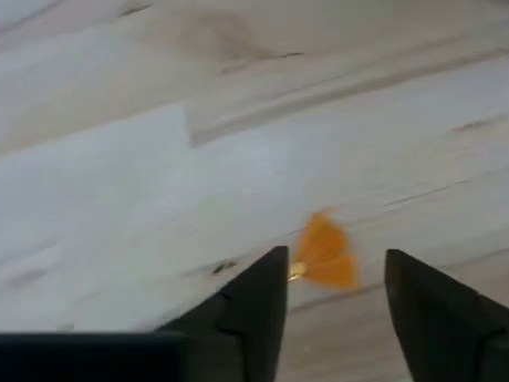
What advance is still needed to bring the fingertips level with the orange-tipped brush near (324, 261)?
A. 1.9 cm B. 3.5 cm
B. 3.5 cm
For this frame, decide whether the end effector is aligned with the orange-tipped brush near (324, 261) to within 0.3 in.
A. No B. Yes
A. No
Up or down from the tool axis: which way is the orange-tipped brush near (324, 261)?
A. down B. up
A. down
